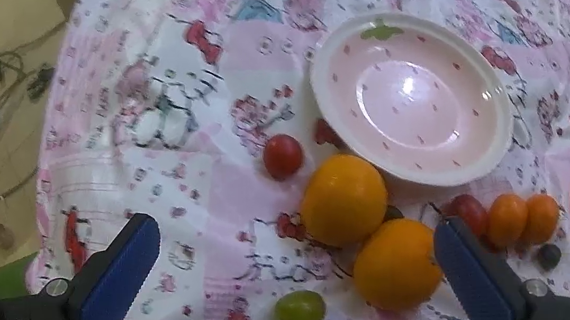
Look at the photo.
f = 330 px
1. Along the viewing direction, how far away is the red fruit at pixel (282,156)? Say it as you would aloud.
two hundred thirty-five millimetres
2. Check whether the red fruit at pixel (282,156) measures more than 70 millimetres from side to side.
no
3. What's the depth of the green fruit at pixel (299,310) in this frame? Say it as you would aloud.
one hundred seventy-three millimetres
